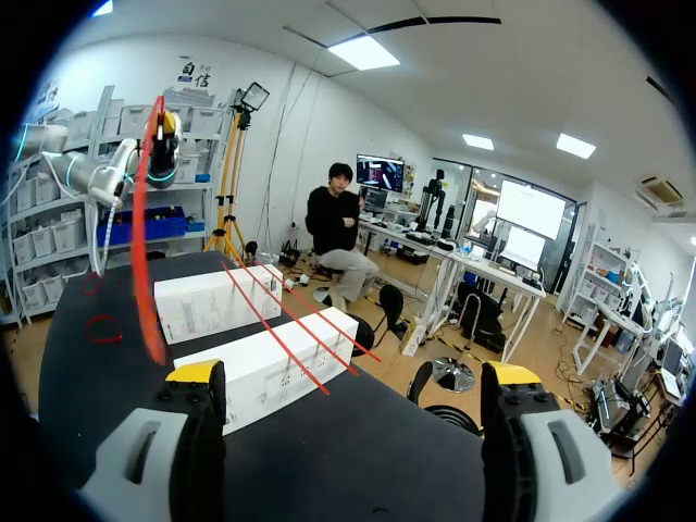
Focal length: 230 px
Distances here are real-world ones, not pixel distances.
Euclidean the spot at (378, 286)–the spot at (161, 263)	7.7 feet
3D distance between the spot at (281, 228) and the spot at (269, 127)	4.4 feet
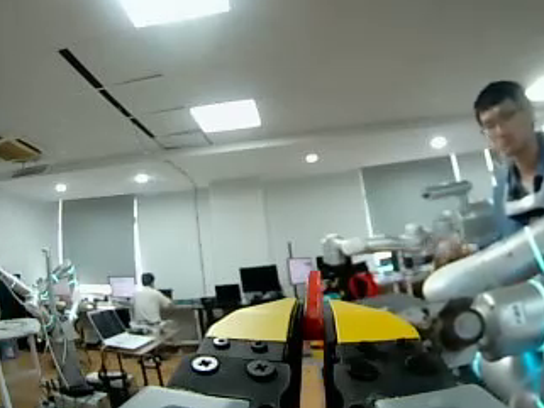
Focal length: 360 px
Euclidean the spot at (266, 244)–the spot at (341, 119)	7.4 feet
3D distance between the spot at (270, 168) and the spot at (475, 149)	10.9 feet
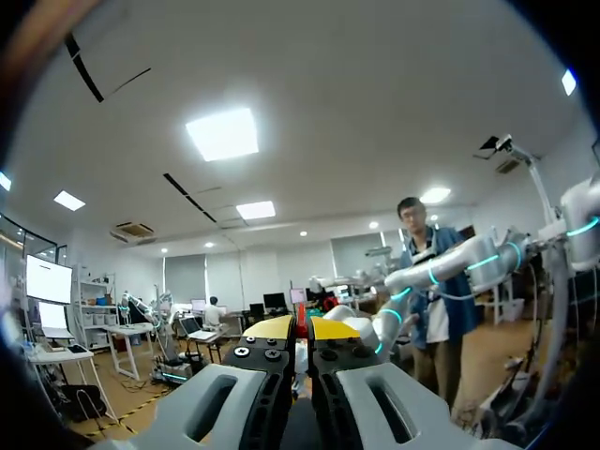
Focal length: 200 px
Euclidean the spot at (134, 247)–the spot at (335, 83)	17.0 feet
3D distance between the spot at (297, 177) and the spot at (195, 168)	4.3 feet
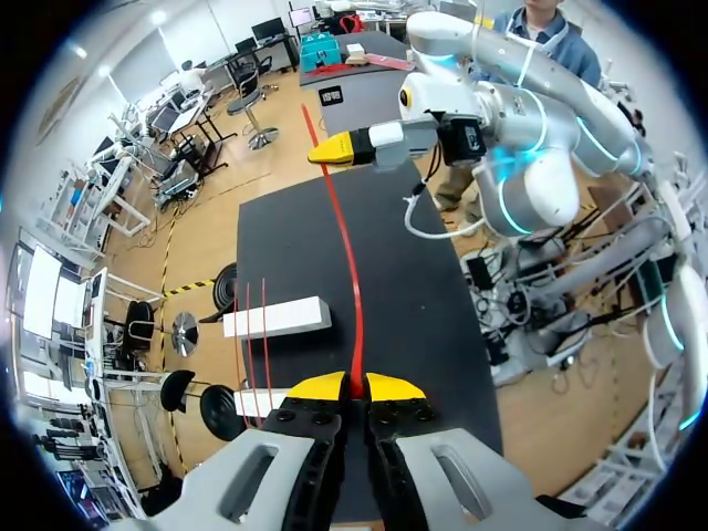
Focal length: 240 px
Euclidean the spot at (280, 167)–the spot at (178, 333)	5.6 feet
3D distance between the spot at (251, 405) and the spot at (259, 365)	0.5 feet
